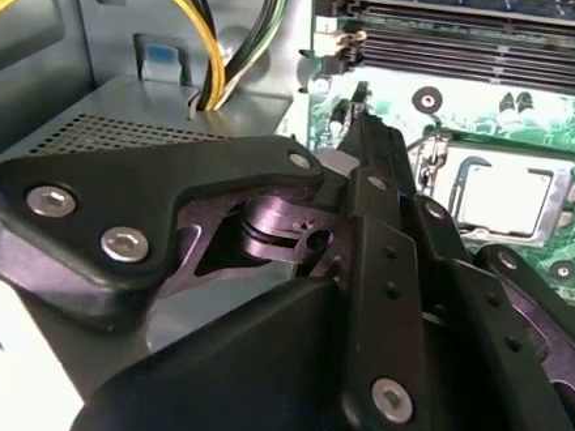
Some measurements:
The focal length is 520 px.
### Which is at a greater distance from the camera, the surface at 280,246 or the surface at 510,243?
It's the surface at 510,243.

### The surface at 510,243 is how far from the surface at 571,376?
Just about 0.136 m.

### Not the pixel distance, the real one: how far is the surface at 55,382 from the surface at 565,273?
About 0.228 m apart.

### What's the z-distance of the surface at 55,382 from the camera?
0.067 m.

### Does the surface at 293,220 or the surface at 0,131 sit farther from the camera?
The surface at 0,131, I'd say.

